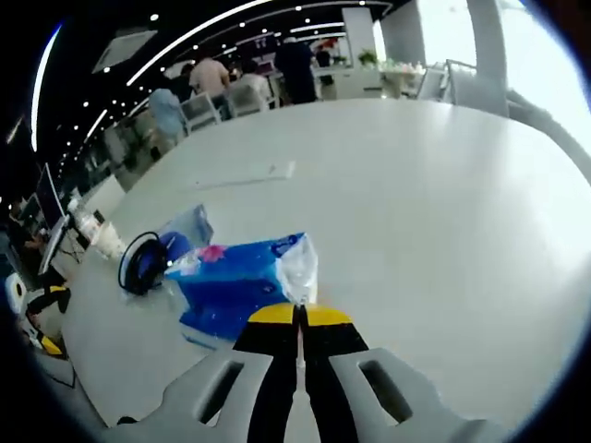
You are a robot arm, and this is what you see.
What's the distance from my viewpoint to point 322,91 in centimetres? Roughly is fine. Tell me briefly. Answer: 257 cm, roughly.
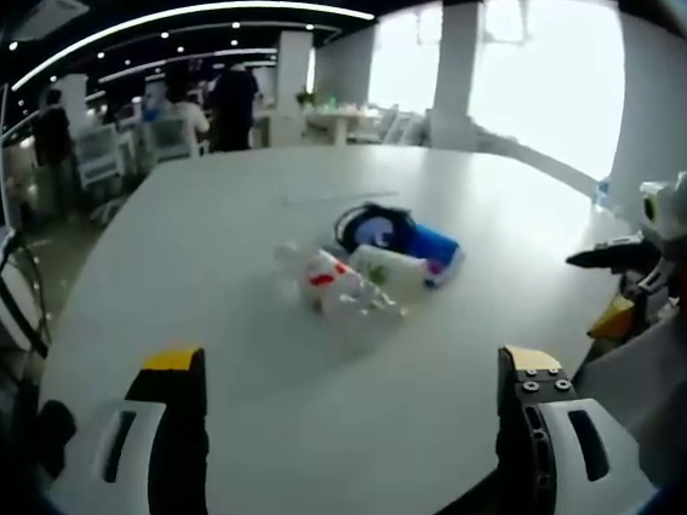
What's the distance from my viewpoint to point 182,253 in centimetres? Roughly is fine. Tell me briefly. Answer: 36 cm, roughly.
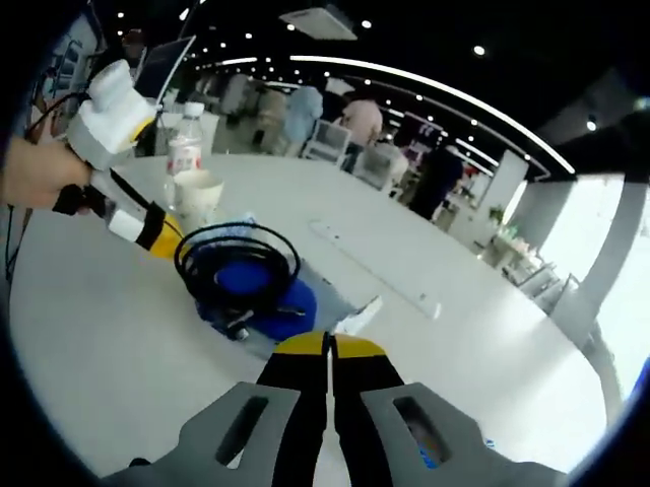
What's the distance from my viewpoint to point 478,317 in centimetres? Roughly is fine. Tell me briefly. Answer: 35 cm, roughly.
